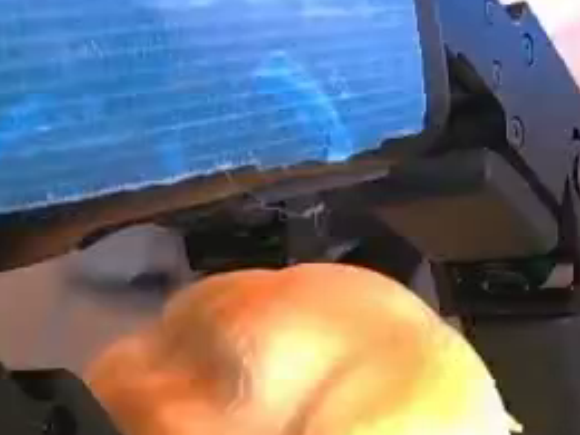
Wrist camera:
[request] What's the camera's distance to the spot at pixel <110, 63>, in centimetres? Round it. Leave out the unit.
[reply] 6
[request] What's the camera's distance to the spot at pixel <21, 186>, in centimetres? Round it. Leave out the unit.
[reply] 6
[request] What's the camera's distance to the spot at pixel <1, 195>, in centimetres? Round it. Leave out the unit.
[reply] 6
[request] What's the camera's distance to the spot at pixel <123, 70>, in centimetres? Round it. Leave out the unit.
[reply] 6
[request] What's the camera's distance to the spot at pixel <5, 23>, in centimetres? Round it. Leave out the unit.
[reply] 6
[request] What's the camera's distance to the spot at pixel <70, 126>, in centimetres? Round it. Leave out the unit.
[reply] 6
